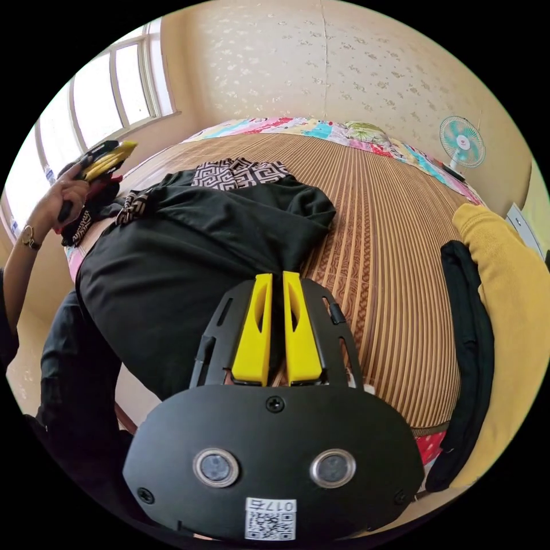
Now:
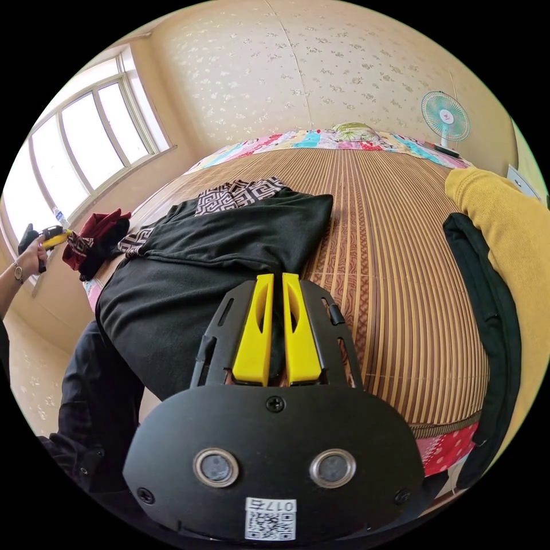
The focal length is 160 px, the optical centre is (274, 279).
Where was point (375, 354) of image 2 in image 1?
[368, 358]
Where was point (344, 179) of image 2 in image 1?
[353, 179]
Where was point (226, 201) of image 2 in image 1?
[225, 178]
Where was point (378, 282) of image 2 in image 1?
[376, 291]
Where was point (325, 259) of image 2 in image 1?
[328, 258]
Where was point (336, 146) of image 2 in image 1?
[346, 143]
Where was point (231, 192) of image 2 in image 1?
[232, 170]
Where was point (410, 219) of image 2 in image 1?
[411, 234]
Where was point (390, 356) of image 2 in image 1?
[380, 362]
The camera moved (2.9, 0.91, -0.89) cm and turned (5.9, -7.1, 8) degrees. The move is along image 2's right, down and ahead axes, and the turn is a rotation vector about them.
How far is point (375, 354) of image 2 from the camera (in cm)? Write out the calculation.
In image 1: (368, 358)
Lens distortion: too large to triangulate
Depth by eye: about 12.8 cm
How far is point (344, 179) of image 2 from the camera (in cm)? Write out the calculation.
In image 1: (353, 179)
Lens distortion: too large to triangulate
Depth by eye: about 37.0 cm
